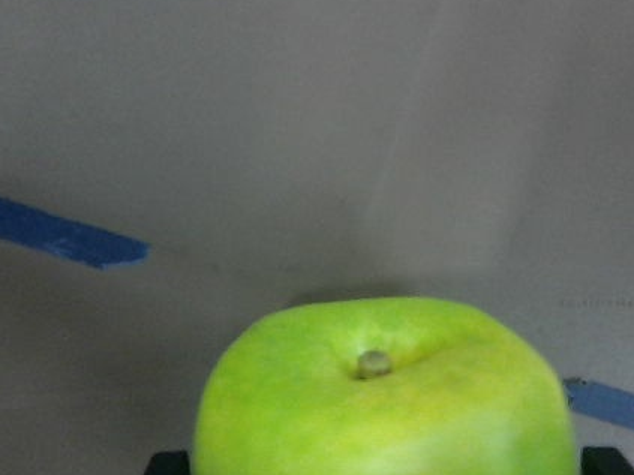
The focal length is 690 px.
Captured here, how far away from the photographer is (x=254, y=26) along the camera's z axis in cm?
17.3

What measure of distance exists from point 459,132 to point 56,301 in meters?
0.113

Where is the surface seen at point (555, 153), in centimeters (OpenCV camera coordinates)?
(6.4, -2.3, 18.5)

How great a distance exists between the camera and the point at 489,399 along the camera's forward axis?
134mm

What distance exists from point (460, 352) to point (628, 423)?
84 mm

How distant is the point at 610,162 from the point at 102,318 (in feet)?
0.462

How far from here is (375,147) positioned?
0.592 feet

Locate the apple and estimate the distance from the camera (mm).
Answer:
(384,444), 127 mm

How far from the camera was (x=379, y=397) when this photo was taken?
0.134 m

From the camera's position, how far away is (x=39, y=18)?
16.9 cm

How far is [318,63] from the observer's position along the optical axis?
0.176 m

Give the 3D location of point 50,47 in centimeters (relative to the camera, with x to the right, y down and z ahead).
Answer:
(-6.5, -4.7, 17.0)

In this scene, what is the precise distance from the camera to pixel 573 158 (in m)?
0.186

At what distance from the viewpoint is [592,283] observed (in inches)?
7.52

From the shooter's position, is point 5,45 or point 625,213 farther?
point 625,213
